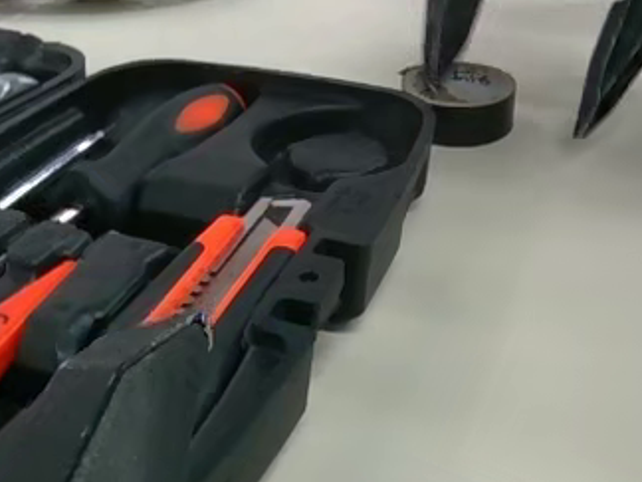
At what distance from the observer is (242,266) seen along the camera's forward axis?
205mm

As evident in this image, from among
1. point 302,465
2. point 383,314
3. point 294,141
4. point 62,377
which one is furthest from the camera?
point 294,141

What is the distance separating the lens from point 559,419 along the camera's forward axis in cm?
17.6

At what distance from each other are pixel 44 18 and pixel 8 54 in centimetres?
12.0

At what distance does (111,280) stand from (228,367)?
0.155 ft

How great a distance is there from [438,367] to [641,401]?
5.0 cm

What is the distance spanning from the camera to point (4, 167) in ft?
0.86

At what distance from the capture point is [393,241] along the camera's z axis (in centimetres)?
22.8

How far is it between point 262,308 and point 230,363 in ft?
0.05

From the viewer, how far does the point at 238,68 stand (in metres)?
0.31

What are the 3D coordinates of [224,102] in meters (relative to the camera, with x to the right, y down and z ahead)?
(-0.034, -0.050, 0.297)

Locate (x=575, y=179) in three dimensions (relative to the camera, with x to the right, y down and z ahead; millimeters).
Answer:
(90, -22, 272)

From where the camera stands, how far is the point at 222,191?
24.0 cm

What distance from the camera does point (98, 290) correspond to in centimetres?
20.0

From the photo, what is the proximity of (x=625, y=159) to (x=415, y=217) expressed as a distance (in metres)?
0.09

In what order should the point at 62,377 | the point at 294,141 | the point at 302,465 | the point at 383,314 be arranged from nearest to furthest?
1. the point at 62,377
2. the point at 302,465
3. the point at 383,314
4. the point at 294,141

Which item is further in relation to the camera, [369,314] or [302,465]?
[369,314]

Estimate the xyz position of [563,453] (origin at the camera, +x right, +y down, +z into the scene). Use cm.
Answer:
(5.4, 4.7, 16.7)

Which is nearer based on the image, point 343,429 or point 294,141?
point 343,429

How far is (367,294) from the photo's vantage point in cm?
21.2

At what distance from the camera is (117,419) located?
0.07 meters

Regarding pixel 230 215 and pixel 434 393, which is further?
pixel 230 215

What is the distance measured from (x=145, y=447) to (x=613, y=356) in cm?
14.5
